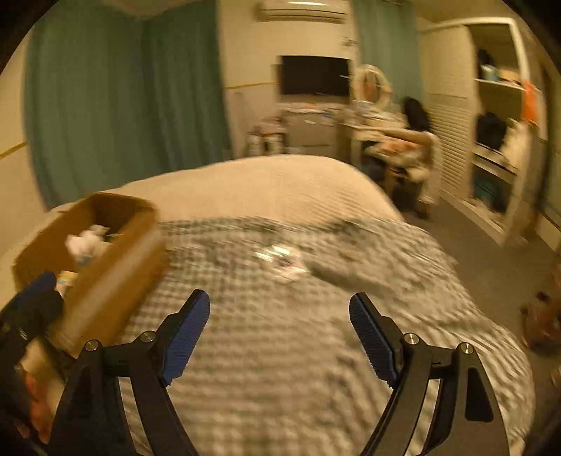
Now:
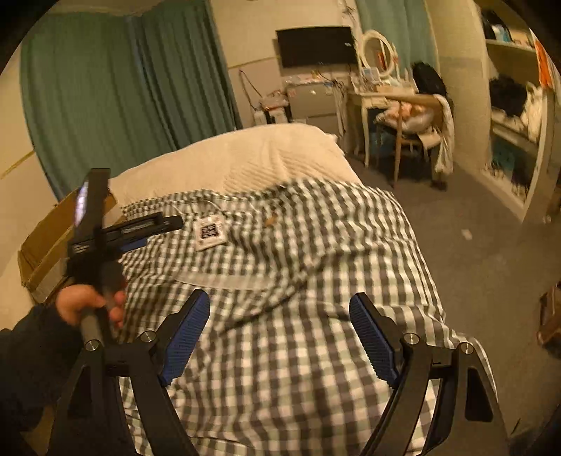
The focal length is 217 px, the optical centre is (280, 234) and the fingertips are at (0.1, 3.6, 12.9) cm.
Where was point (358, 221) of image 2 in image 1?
[420, 255]
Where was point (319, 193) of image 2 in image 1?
[385, 231]
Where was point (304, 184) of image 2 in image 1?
[368, 221]
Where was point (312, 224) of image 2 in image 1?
[390, 259]
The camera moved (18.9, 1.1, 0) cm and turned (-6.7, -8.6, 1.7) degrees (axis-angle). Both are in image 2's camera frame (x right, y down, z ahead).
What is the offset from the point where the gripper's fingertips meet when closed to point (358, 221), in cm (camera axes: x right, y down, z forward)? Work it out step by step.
In image 1: (420, 255)
Lens distortion: too large to triangulate
Depth ≈ 29.2 cm
Right of the camera ≈ 11.1 cm
Down from the camera ≈ -1.9 cm
From the fingertips = (right, down, depth) − fingertips = (11.1, -1.9, 29.2) − (0.1, 3.6, 12.9) = (11.0, -5.5, 16.3) cm
Between the fingers? no
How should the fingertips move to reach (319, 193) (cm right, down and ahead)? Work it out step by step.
In image 1: (385, 231)
Lens distortion: too large to triangulate
Depth ≈ 33.5 cm
Right of the camera ≈ 6.2 cm
Down from the camera ≈ -6.6 cm
From the fingertips = (right, down, depth) − fingertips = (6.2, -6.6, 33.5) − (0.1, 3.6, 12.9) = (6.1, -10.2, 20.6) cm
Between the fingers? no
